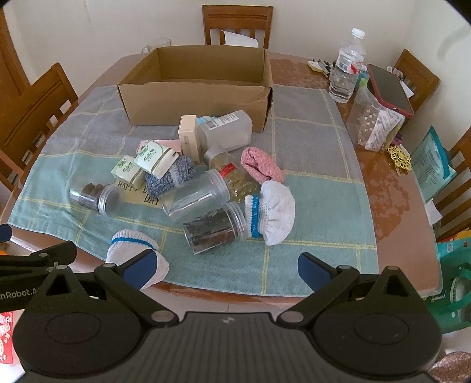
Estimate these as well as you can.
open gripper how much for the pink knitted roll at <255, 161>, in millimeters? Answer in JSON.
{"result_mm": 36}
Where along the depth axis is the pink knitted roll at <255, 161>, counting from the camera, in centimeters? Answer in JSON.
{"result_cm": 28.0}
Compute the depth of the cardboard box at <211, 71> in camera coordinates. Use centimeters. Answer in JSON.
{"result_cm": 49.0}
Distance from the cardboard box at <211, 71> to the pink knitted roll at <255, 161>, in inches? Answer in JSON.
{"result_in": 14.3}
